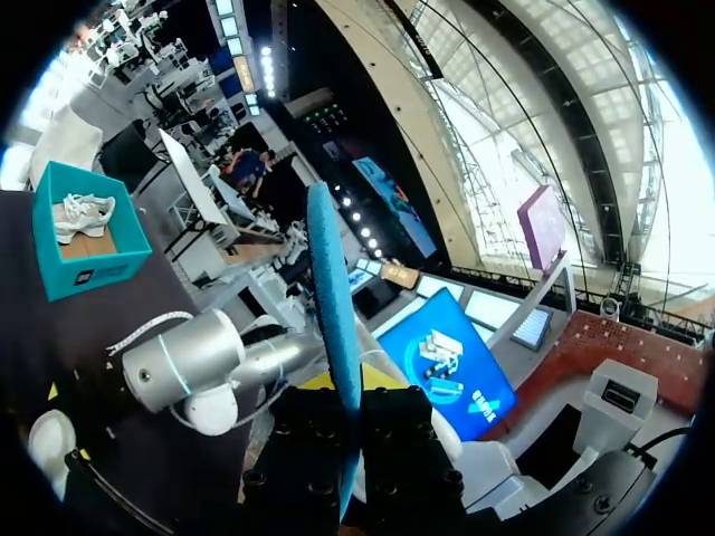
In camera coordinates, the point at (x=509, y=354) has a depth of 2.22 m.
When the point at (x=501, y=256) and the point at (x=468, y=398) are compared by camera distance, the farther is the point at (x=501, y=256).
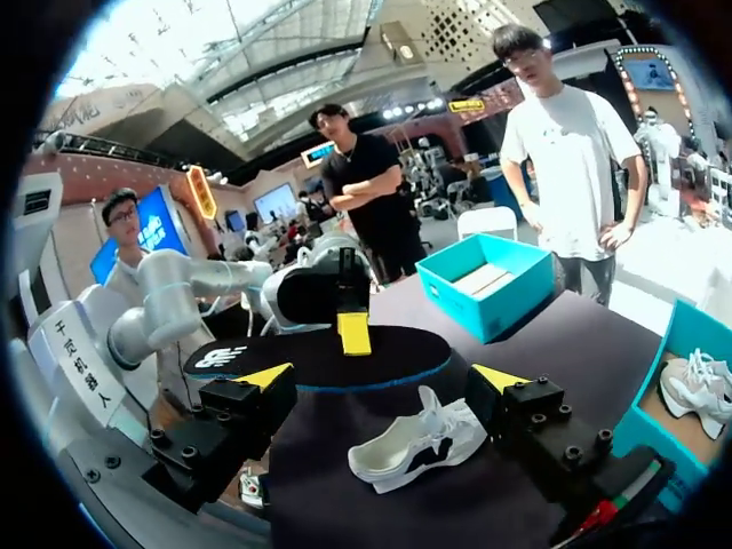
In camera coordinates, the insole seen at (x=332, y=355) has a depth of 0.19 m.
When the point at (x=518, y=302) and the point at (x=472, y=475) are compared by camera distance, the farther is the point at (x=518, y=302).
